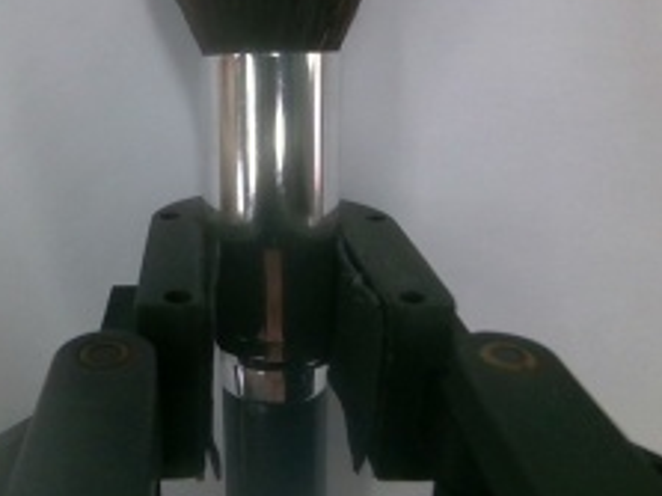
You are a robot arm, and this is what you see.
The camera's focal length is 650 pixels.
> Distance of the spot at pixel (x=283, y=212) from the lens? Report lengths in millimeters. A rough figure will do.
82
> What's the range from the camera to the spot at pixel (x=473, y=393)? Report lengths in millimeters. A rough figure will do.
67
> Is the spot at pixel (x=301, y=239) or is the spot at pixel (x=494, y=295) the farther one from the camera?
spot at pixel (x=494, y=295)
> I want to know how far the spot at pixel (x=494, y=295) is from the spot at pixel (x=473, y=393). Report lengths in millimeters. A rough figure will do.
58
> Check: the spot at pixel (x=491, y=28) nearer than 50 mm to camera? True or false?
False
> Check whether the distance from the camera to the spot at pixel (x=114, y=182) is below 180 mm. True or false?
True
